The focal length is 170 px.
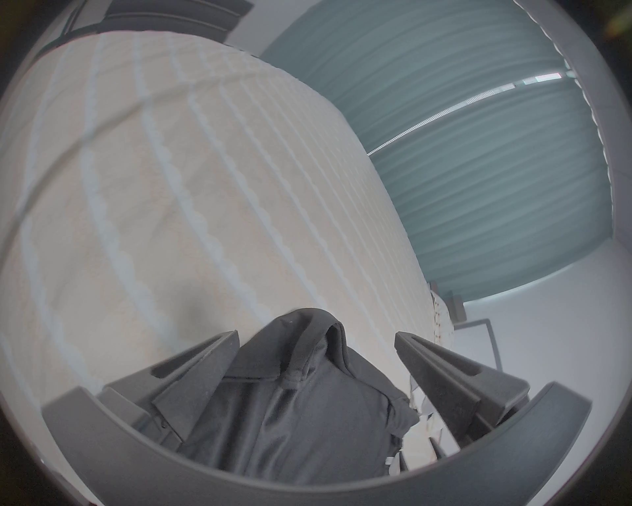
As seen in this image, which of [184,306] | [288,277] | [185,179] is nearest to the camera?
[184,306]

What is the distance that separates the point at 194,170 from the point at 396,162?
1427 millimetres

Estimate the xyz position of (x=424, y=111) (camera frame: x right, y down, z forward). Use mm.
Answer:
(804, -1037, 883)

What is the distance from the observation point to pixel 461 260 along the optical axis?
4.052ft

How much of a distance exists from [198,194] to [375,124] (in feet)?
4.815

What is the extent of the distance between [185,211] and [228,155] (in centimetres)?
10.2

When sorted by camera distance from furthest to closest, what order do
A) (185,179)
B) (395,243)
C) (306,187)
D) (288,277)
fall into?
(395,243)
(306,187)
(288,277)
(185,179)

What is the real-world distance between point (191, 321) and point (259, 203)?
15.4cm

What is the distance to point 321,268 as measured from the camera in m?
0.260

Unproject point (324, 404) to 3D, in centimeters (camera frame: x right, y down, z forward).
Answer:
(1.1, 19.0, 17.0)

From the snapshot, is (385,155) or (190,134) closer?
(190,134)

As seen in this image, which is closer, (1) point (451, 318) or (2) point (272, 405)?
(2) point (272, 405)

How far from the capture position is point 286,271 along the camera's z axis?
0.209 meters

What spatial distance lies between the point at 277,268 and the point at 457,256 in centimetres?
167.4

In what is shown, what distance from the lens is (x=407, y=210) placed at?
1301 mm

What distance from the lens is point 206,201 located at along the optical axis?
15.4 cm

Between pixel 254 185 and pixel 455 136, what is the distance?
148.7 cm

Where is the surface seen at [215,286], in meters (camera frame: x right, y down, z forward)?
(-0.090, 0.031, 0.139)

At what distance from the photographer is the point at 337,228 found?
13.31 inches

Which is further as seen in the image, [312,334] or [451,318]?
[451,318]

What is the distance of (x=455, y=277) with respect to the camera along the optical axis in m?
1.333

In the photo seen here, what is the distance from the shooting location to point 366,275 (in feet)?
1.226

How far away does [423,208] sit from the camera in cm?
122.5
